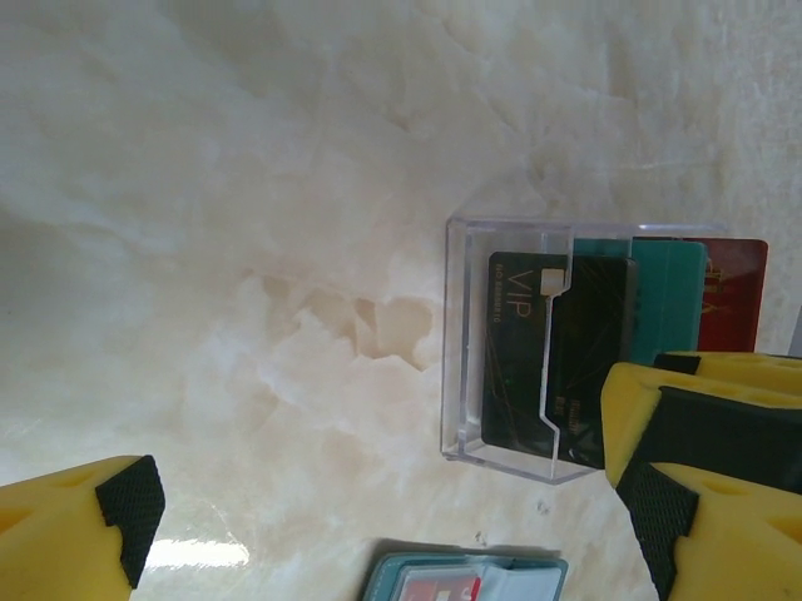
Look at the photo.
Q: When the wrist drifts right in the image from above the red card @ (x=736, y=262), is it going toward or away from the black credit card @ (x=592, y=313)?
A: away from
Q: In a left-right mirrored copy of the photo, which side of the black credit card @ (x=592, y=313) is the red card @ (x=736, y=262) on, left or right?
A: left
